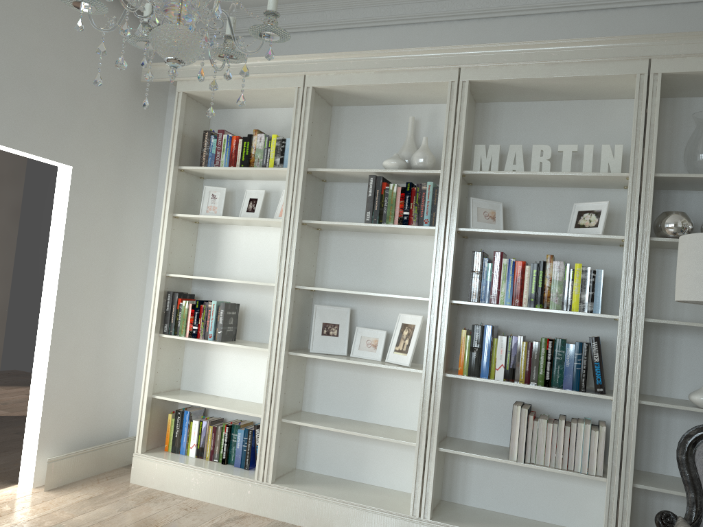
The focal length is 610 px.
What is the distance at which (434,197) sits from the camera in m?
3.51

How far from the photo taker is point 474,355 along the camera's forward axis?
3.35 m

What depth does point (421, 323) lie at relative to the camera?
140 inches

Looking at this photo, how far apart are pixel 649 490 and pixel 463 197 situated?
189cm

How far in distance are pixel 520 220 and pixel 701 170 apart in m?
0.96

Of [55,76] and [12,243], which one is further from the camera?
[12,243]

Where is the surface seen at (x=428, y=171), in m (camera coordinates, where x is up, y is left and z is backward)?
(0.53, -0.44, -3.51)

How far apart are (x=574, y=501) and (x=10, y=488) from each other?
3323 millimetres

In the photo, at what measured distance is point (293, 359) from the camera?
3853 millimetres

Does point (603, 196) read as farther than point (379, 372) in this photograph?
No

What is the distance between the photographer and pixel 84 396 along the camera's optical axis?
4.07 meters

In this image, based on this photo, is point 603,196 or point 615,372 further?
point 603,196

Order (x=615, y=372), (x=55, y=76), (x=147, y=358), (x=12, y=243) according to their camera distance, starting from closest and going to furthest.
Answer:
(x=615, y=372)
(x=55, y=76)
(x=147, y=358)
(x=12, y=243)

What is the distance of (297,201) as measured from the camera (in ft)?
12.3

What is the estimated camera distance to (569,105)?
141 inches

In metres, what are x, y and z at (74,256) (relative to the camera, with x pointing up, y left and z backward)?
(0.04, 1.78, -3.90)

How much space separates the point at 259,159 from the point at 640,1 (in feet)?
8.09

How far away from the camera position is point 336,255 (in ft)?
13.2

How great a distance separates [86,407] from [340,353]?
70.2 inches

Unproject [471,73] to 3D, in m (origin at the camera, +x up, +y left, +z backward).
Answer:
(1.06, -0.68, -3.42)

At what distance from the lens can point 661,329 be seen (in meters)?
3.31

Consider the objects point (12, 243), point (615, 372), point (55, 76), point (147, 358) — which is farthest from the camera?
point (12, 243)

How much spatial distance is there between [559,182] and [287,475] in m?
2.42
